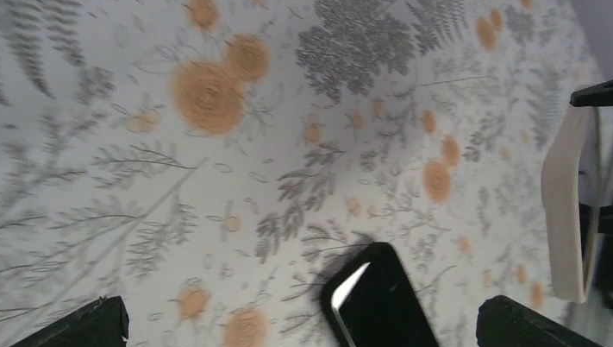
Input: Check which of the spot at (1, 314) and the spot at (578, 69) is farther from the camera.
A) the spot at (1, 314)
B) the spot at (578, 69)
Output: B)
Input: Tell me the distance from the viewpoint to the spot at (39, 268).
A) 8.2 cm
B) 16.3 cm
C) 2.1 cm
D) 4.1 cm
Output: B)
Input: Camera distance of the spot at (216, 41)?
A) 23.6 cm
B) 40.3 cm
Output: A)
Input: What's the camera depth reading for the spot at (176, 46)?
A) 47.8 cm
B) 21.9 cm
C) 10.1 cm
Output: B)
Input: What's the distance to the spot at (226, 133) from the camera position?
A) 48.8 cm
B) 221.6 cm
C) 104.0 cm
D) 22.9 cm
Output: D)
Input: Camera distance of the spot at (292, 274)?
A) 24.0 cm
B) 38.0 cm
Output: A)
